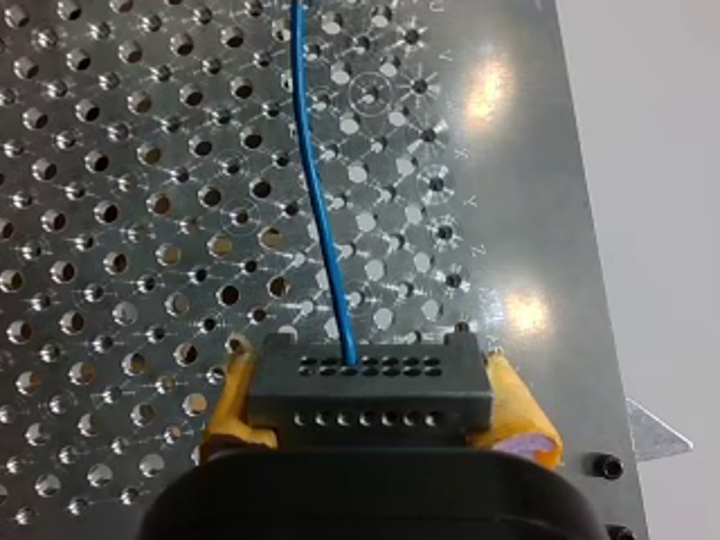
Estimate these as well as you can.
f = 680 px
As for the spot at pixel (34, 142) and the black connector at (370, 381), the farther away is the spot at pixel (34, 142).
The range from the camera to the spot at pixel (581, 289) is 0.279 metres.
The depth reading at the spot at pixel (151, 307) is 0.265 metres.
